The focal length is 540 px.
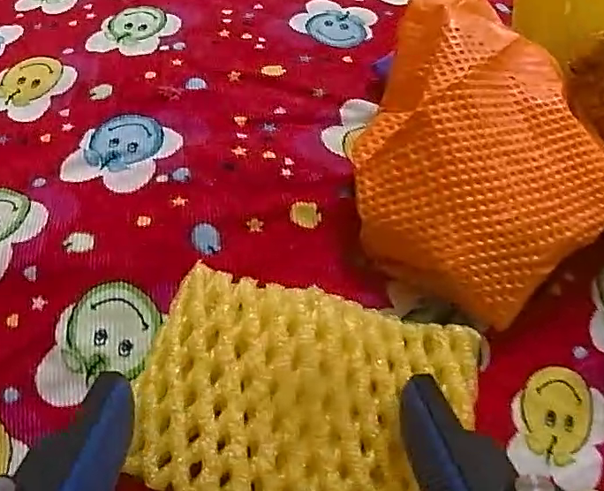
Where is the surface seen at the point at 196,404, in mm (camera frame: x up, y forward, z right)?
(-37, 120, -24)

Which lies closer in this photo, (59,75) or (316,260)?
(316,260)

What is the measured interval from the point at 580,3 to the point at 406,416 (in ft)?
0.595

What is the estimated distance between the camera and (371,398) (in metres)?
0.125

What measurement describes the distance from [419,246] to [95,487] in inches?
3.73

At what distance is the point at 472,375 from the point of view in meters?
0.131

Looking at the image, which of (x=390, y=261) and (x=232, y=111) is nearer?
(x=390, y=261)

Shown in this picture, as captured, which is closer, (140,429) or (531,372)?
(140,429)

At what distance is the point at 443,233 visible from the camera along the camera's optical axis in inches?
5.31

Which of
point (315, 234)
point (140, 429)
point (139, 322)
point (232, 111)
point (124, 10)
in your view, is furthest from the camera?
point (124, 10)

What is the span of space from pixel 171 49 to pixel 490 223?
14.5 centimetres

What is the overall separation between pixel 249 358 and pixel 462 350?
0.175ft

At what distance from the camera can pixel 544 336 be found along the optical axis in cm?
14.8

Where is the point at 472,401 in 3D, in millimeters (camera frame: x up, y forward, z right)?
(-40, 130, 44)

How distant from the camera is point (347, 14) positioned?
23.1 centimetres

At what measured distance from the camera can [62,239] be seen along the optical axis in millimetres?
148

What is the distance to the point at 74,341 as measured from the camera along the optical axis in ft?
0.432

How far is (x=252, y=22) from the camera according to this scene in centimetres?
22.0

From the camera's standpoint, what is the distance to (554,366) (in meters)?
0.143

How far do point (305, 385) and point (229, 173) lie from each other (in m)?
0.076

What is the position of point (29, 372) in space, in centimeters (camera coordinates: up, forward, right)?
(-3.3, 12.6, -7.0)

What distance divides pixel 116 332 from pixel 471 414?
9.3cm

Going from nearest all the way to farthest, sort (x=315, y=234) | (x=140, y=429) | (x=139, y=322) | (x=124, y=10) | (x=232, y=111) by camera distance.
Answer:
(x=140, y=429) < (x=139, y=322) < (x=315, y=234) < (x=232, y=111) < (x=124, y=10)
